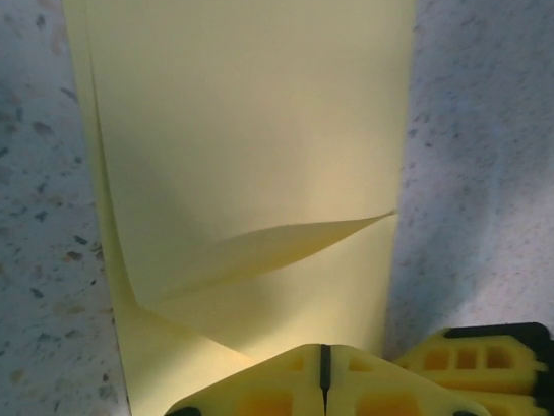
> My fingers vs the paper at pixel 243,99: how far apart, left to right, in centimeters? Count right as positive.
-2.0
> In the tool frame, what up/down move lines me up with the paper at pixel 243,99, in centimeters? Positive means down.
-5.6
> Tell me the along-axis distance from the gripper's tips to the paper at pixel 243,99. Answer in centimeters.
2.8
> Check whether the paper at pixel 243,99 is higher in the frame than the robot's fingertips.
yes
